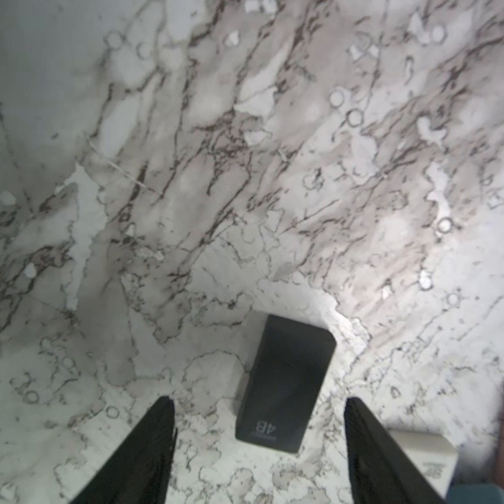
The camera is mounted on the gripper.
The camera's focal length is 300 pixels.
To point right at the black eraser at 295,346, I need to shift 1.4 cm right and 1.3 cm up.
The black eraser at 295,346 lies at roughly 10.1 cm from the camera.
